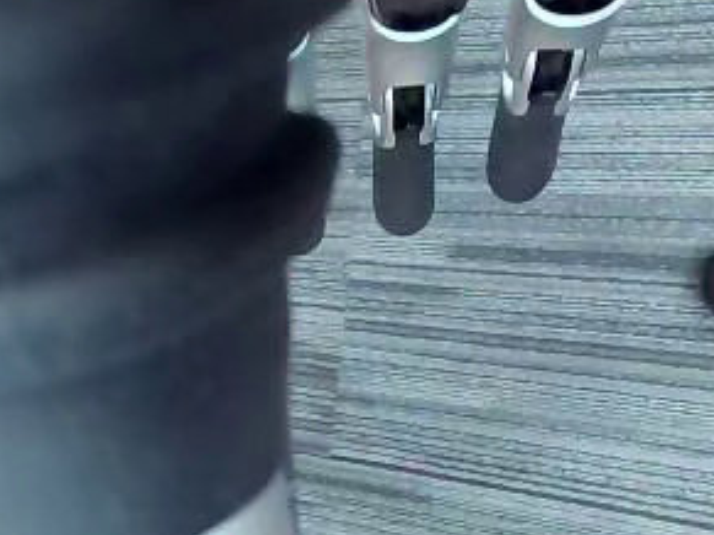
Q: What depth would a depth sensor at the camera report for point (172, 141), in cm?
A: 4.5 cm
Q: Please report the distance between the lens and point (494, 379). [cm]
A: 61.8 cm
Q: Depth reading at point (634, 452), in cm?
A: 57.7 cm
Q: Is point (195, 146) or point (398, 352) the nearer one?
A: point (195, 146)
Q: Taking depth into account, what's the distance between point (172, 141) and point (634, 452), in cm?
A: 59.6 cm
Q: is point (572, 425) further away than 100 cm from cam
A: no
Q: How much is the distance from point (572, 425) to point (533, 509), in cm?
A: 7.6 cm
Q: What depth would a depth sensor at the camera report for point (533, 509), in cm?
A: 59.9 cm
